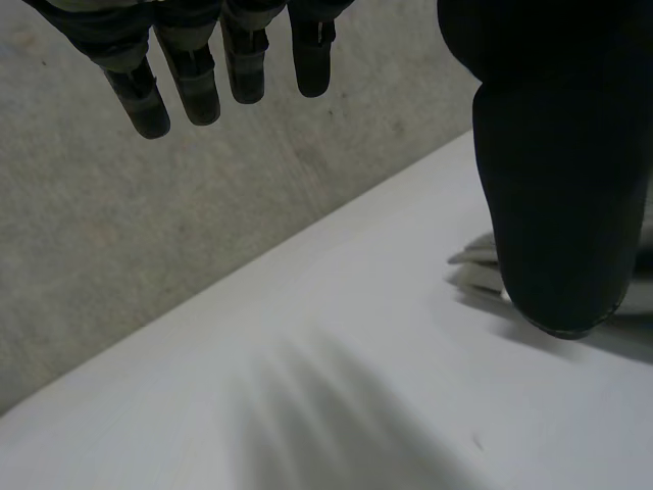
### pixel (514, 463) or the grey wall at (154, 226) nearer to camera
Pixel (514, 463)

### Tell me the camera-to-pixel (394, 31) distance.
27.9 inches

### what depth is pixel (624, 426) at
7.2 inches

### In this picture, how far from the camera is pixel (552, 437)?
7.7 inches

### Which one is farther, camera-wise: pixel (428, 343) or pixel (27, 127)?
Pixel (27, 127)

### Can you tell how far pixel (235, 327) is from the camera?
18.8 inches

